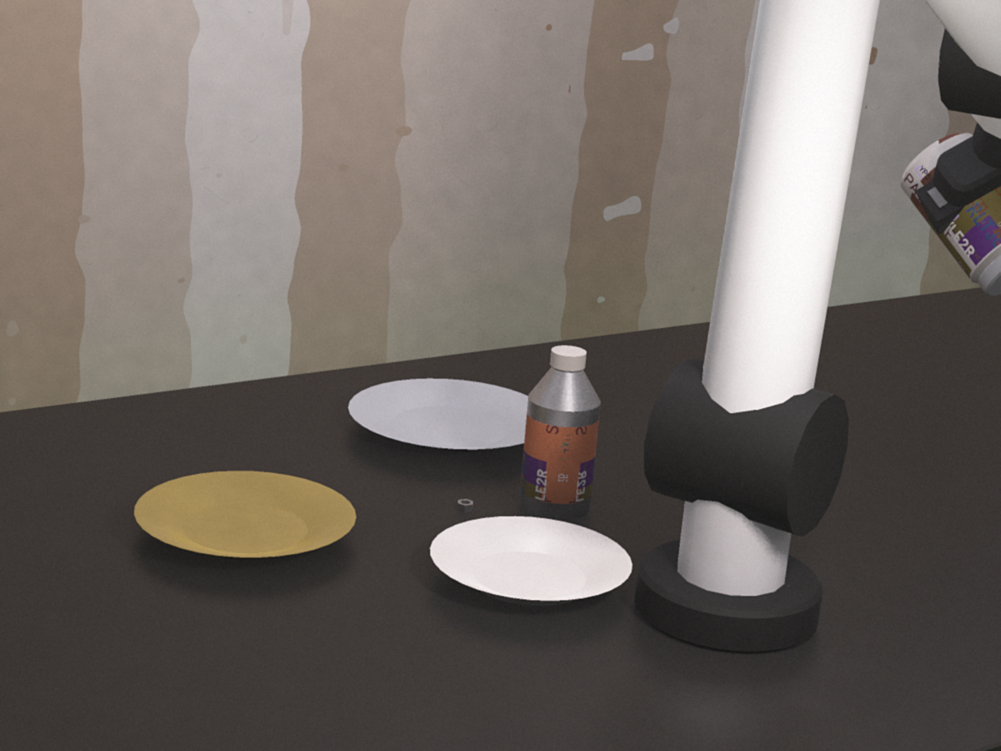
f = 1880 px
larger camera distance the plate @ column 244, row 514 or the point at column 827, row 342: point at column 827, row 342
Euclidean distance the plate @ column 244, row 514 to the point at column 706, row 324 (cm): 81
the bottle @ column 560, row 440 depth estimate (cm): 159
farther item, the point at column 706, row 324 vs the point at column 301, row 494: point at column 706, row 324
estimated depth of the point at column 936, row 119 (cm): 252
